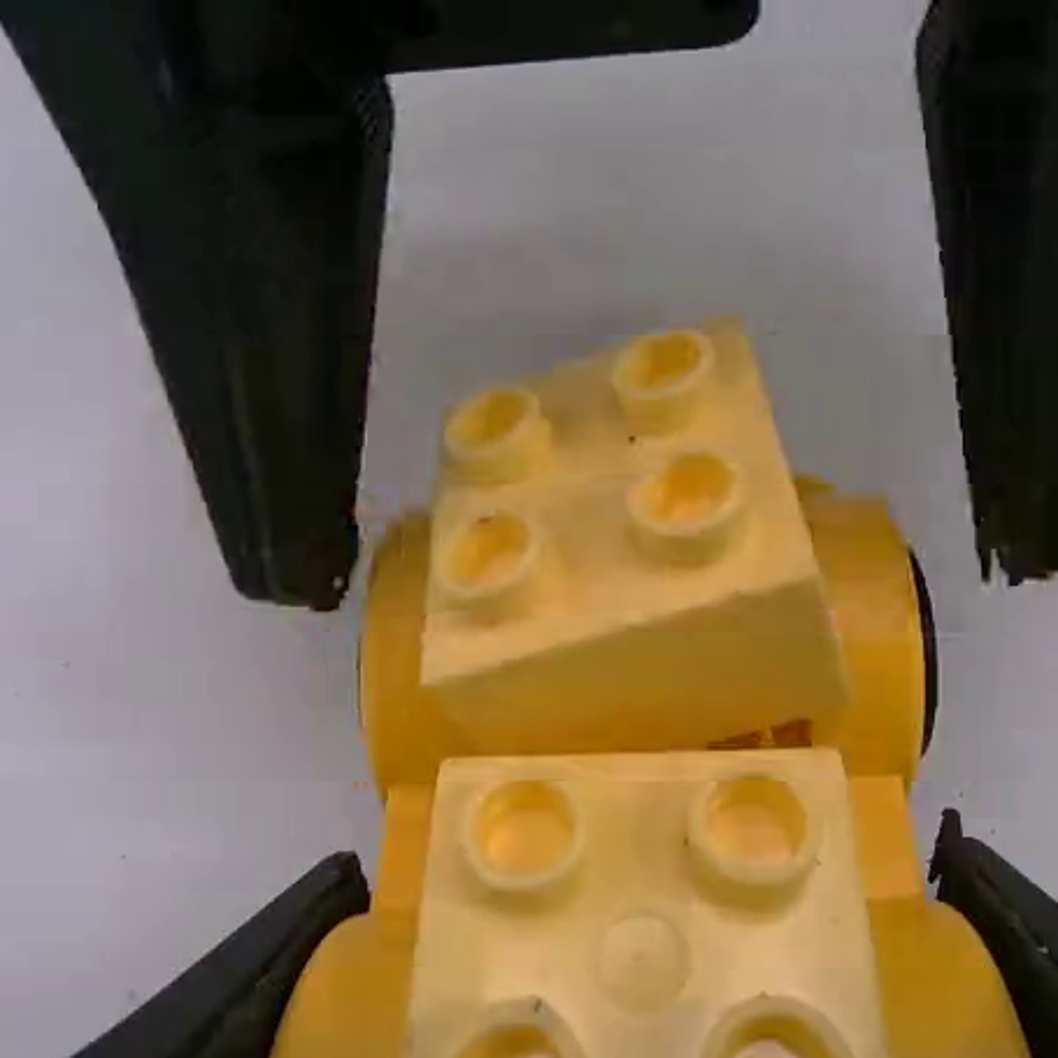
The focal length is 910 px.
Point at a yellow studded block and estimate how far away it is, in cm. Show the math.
Position in the image: (624, 587)
Endpoints: (425, 602), (798, 510)
Apparent span = √((798 − 425)² + (602 − 510)²) = 384 px
Actual span ≈ 3.1 cm
Distance = focal length × actual span / apparent span = 910 × 3.1 / 384 = 7.3 cm
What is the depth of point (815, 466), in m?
0.14
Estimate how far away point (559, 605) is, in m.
0.07
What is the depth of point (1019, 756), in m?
0.11
